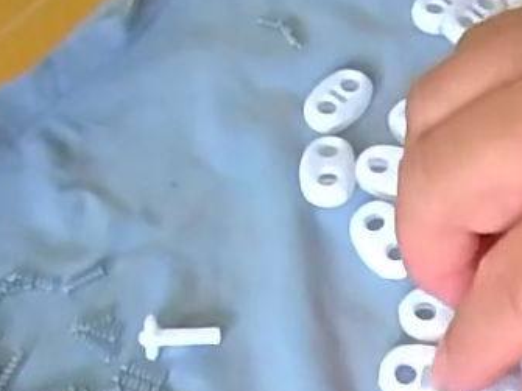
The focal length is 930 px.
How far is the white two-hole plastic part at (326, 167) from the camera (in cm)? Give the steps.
Edge pixels: (326, 135), (326, 208)
True span ≈ 2.0 cm
Span in pixels = 208 − 135 = 73 px
Distance = focal length × true span ÷ span in pixels = 930 × 2.0 ÷ 73 = 25.5 cm
